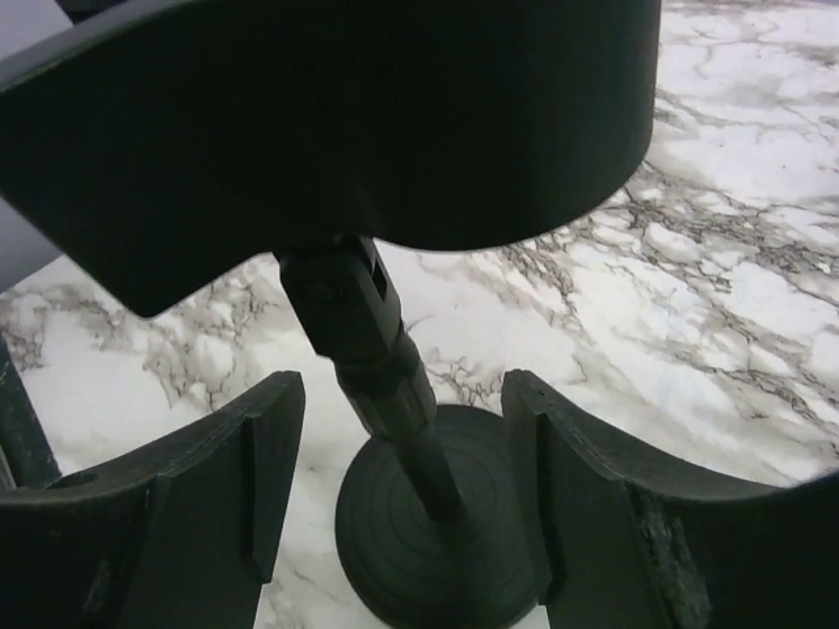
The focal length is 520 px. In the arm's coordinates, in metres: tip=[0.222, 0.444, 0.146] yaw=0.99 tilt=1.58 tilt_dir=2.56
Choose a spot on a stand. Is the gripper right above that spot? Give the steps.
Stand: pixel (429, 536)
Going straight down, the gripper lands at: (401, 385)
Error right in the picture ≈ -0.013 m, ignoring height (the point only appears right of the landing spot because of the viewpoint)
Error up in the picture ≈ -0.006 m
Picture right, in the arm's axes = (cos(yaw), sin(yaw)) = (cos(0.99), sin(0.99)) = (0.549, 0.836)
Picture up, in the arm's axes = (-sin(yaw), cos(yaw)) = (-0.836, 0.549)
Move = error right × picture right + error up × picture up = -0.013 × (0.549, 0.836) + (-0.006) × (-0.836, 0.549) = (-0.002, -0.014) m
Goal = tip + move = (0.222, 0.444) + (-0.002, -0.014) = (0.220, 0.430) m
Distance to move = √((-0.002)² + (-0.014)²) = 0.014 m
Lined up (within 0.02 m)? 0.014 < 0.02, so yes
